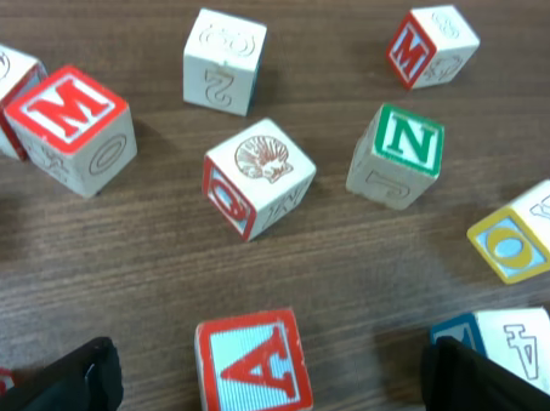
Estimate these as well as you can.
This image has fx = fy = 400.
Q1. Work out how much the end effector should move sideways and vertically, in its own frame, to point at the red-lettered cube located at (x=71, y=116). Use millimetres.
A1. Left 70 millimetres, up 45 millimetres

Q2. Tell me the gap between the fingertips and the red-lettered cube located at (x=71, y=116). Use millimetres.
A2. 105 millimetres

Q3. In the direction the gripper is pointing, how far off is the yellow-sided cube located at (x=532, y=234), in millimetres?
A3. 66 millimetres

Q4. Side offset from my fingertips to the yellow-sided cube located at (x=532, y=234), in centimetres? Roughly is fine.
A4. Right 10 centimetres

